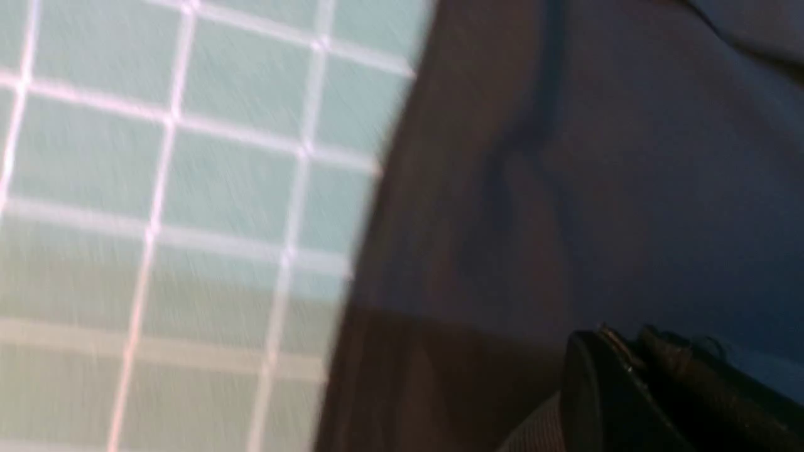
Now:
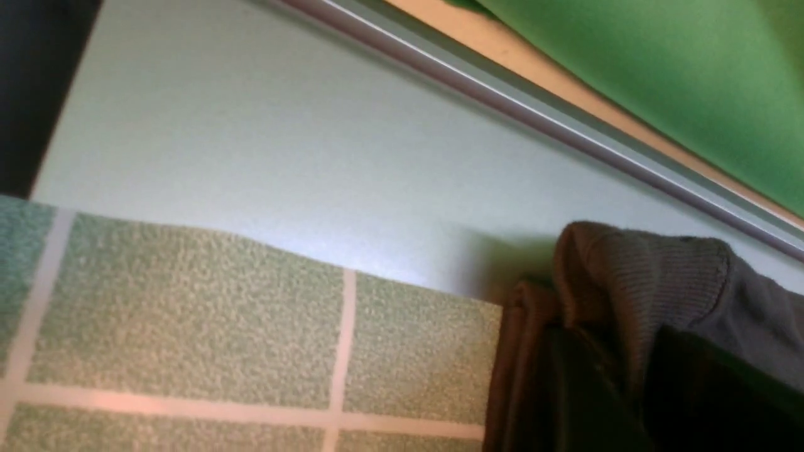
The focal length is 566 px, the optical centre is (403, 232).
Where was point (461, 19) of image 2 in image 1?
out of view
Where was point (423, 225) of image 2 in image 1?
out of view
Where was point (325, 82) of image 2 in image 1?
out of view
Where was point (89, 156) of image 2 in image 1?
out of view
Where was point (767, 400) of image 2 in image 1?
on the gripper
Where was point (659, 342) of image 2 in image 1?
on the gripper
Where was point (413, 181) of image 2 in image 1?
out of view
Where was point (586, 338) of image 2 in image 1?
on the gripper
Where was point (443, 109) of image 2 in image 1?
out of view
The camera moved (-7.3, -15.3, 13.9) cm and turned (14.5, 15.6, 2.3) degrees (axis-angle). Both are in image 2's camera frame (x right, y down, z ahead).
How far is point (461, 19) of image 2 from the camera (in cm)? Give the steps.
In image 1: out of view, so can't triangulate
Depth by eye ≈ 13.6 cm
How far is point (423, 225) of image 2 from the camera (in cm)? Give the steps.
In image 1: out of view, so can't triangulate
Depth by eye ≈ 12.3 cm
